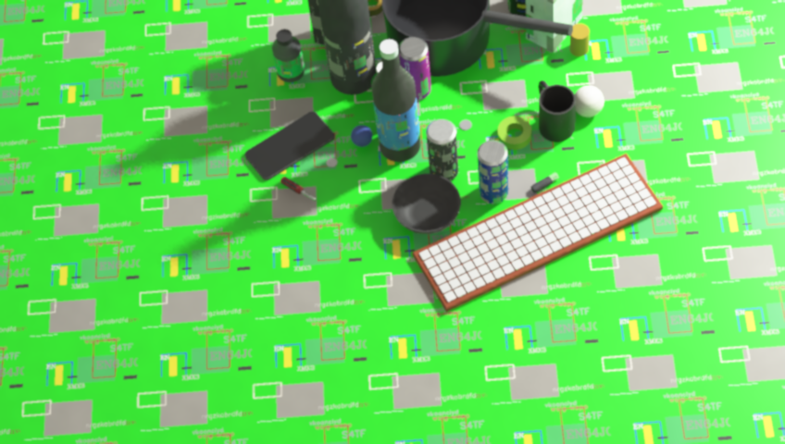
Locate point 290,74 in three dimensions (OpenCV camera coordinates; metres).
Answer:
(-0.191, -0.276, 3.507)

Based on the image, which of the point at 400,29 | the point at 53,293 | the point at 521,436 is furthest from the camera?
the point at 400,29

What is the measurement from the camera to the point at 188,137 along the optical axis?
11.415 ft

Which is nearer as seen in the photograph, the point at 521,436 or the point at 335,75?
the point at 521,436

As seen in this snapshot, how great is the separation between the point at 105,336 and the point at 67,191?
0.32 metres

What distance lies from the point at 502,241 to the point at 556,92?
305mm

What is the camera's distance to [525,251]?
3283mm

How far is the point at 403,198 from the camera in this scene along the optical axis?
3.36 meters

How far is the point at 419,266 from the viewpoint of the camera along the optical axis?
3.29 m

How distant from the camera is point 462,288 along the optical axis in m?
3.25

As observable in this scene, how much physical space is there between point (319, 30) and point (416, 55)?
0.25 meters

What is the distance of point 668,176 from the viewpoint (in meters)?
3.36

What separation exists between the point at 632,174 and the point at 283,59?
0.68 m

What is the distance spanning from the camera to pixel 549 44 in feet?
11.52

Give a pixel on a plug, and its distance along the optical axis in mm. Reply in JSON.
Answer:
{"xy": [544, 182], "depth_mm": 3358}

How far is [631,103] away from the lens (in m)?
3.45

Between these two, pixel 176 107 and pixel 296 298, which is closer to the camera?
pixel 296 298

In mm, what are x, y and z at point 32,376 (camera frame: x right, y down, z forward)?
(-622, 268, 3238)
